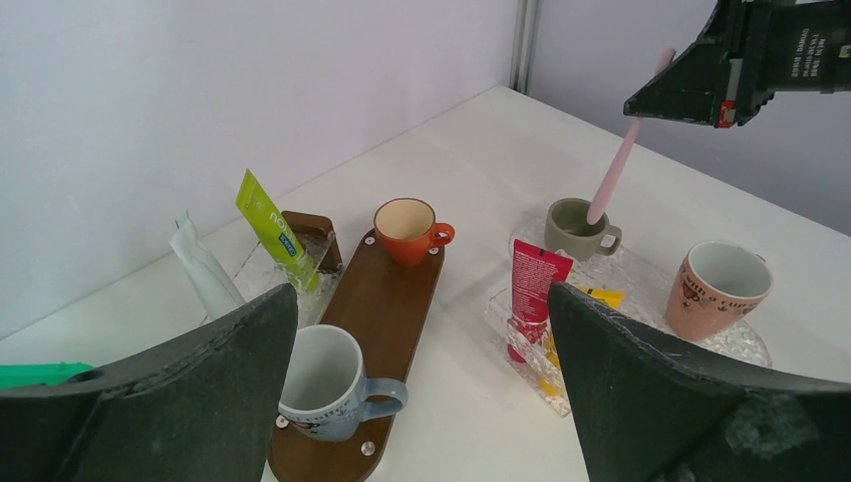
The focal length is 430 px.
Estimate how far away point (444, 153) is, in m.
0.669
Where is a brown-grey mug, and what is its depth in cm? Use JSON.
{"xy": [574, 236], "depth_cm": 46.1}
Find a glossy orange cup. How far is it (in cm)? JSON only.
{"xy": [408, 233], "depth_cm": 46.4}
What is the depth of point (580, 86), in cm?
75.8
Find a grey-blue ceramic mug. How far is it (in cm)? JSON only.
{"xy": [317, 389], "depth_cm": 32.8}
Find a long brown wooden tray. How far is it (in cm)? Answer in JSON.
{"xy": [379, 305], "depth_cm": 44.9}
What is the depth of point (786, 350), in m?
0.422
